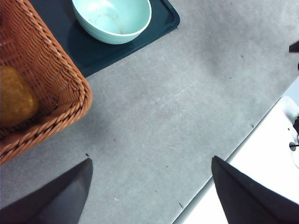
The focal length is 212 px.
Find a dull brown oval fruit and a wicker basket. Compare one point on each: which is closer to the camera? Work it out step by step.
Dull brown oval fruit: pixel (14, 99), depth: about 23.1 cm
Wicker basket: pixel (56, 84), depth: about 27.6 cm
Comparison: 23.1 < 27.6
Answer: dull brown oval fruit
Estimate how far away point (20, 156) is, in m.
0.264
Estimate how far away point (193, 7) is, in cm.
46.8
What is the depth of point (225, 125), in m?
0.402
